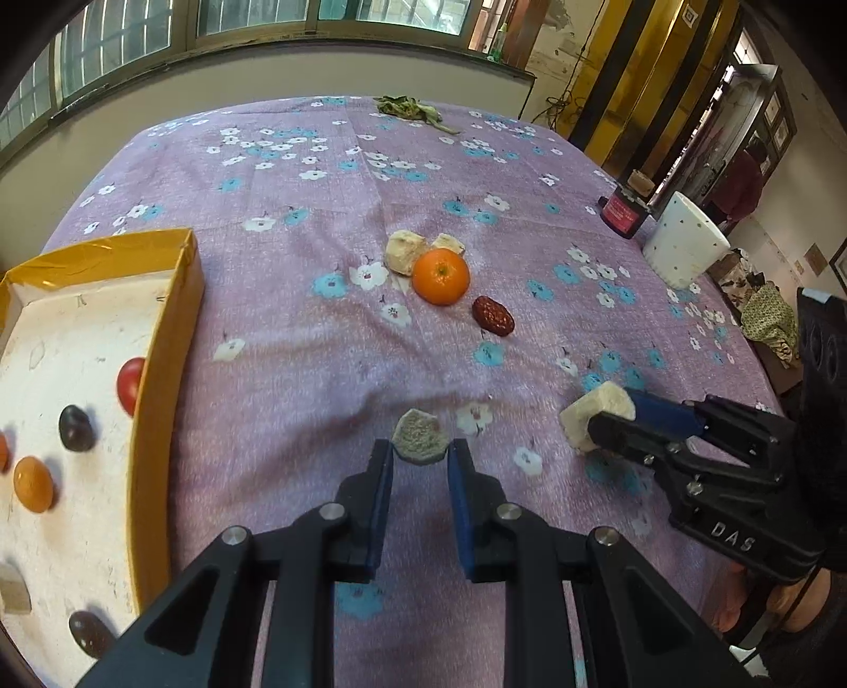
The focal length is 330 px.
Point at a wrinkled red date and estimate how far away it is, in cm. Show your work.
Position in the image: (493, 315)
Opposite edges: (472, 305), (514, 329)
Size in the image = sqrt((514 - 472)^2 + (329 - 305)^2) = 48 px
Physical size: about 3.0 cm
Depth = focal length * physical size / size in the image = 330 * 3.0 / 48 = 20.6 cm
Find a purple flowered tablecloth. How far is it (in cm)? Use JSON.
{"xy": [327, 175], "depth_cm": 27.2}
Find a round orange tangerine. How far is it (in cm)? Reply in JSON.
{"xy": [440, 277], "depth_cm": 18.7}
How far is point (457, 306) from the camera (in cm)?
20.9
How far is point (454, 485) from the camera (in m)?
0.098
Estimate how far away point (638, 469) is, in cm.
17.4
